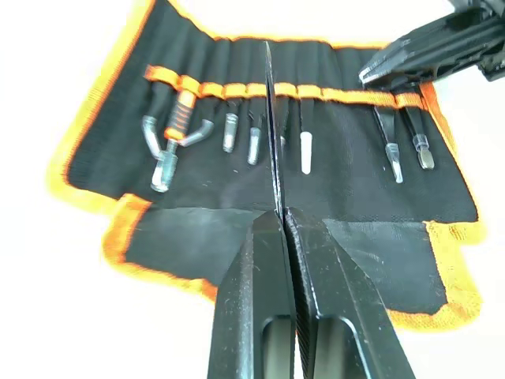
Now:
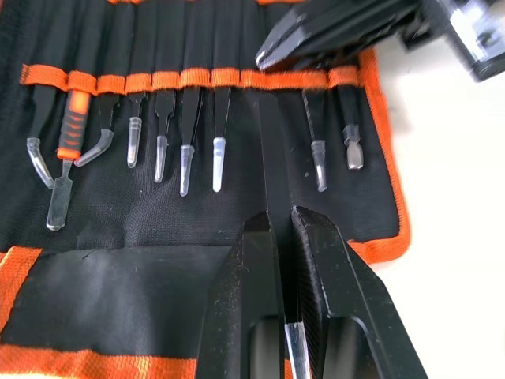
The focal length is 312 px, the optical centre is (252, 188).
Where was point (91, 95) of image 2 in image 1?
[196, 95]
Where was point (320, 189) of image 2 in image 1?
[398, 180]
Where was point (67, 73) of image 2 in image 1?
[180, 76]
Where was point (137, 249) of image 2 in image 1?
[236, 210]
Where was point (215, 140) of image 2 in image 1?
[303, 134]
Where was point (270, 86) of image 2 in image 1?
[348, 100]
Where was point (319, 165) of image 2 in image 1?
[394, 162]
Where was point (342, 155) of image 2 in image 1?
[414, 157]
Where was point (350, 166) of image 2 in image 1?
[423, 166]
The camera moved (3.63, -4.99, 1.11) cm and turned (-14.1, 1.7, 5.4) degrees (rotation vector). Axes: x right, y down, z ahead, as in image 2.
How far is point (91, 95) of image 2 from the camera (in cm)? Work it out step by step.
In image 1: (196, 95)
Lens distortion: small
Without the rotation = (196, 95) rotated by (14.1, -1.7, -5.4) degrees = (166, 9)
Disparity in y = 9 - 95 = -86 px
Pixels from centre = 9 - 188 = -179 px
Depth = (focal length * move down - pixels from centre * move ahead) / disparity = (312 * (-4.99) - (-179) * 1.11) / (-86) = (-1556.88 - (-198.69)) / (-86) = -1358.19 / (-86) = 15.8 cm
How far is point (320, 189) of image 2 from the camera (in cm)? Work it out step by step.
In image 1: (398, 180)
Lens distortion: small
Without the rotation = (398, 180) rotated by (14.1, -1.7, -5.4) degrees = (388, 88)
Disparity in y = 88 - 189 = -101 px
Pixels from centre = 88 - 188 = -100 px
Depth = (focal length * move down - pixels from centre * move ahead) / disparity = (312 * (-4.99) - (-100) * 1.11) / (-101) = (-1556.88 - (-111)) / (-101) = -1445.88 / (-101) = 14.3 cm
